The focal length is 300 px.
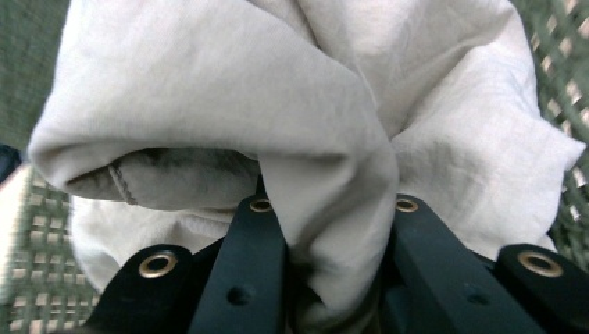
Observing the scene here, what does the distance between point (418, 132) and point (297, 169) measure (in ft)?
0.263

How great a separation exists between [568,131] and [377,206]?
17.6 centimetres

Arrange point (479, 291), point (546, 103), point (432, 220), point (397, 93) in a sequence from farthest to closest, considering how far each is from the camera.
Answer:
point (546, 103), point (397, 93), point (432, 220), point (479, 291)

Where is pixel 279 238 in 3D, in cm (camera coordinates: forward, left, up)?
(6.9, 0.3, -1.6)

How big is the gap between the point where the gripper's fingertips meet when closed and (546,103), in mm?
163

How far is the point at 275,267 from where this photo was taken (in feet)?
0.196

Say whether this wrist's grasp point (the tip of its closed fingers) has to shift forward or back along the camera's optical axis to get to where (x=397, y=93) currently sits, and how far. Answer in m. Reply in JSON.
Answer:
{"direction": "forward", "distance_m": 0.030}

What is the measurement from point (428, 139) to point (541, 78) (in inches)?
4.92

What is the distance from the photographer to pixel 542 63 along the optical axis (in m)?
0.188

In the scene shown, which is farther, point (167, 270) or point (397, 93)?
point (397, 93)

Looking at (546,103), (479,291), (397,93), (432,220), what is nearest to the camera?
(479,291)

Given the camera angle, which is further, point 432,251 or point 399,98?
point 399,98

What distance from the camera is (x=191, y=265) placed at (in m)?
0.063

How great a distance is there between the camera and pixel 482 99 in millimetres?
128

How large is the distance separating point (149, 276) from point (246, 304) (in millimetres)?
22

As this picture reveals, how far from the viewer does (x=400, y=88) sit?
141mm

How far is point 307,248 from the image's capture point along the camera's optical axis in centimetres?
7.1

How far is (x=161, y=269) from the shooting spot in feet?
0.203

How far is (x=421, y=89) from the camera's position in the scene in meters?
0.145

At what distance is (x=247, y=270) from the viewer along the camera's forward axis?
0.059 meters

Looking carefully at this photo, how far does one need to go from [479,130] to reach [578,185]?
9.6 cm

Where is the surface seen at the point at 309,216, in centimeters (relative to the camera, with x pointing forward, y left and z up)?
(6.7, -0.3, -1.1)

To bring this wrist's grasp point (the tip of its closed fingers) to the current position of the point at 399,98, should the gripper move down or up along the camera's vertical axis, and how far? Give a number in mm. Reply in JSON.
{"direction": "up", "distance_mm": 35}

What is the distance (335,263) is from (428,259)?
0.064 ft

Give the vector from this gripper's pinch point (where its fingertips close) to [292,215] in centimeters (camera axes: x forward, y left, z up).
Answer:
(-4.3, 1.0, -0.9)

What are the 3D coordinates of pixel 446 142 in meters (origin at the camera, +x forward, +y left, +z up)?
(0.117, -0.059, 0.010)

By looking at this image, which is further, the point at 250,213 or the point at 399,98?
the point at 399,98
